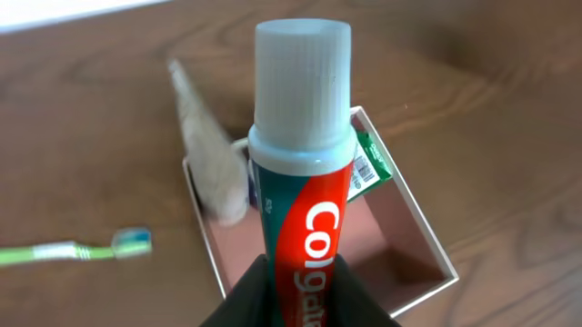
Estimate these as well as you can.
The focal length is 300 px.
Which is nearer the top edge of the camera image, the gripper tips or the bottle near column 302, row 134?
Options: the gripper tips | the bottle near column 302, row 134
the bottle near column 302, row 134
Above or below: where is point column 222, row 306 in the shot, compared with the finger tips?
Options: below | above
below
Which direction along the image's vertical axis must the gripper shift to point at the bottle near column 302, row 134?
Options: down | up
up
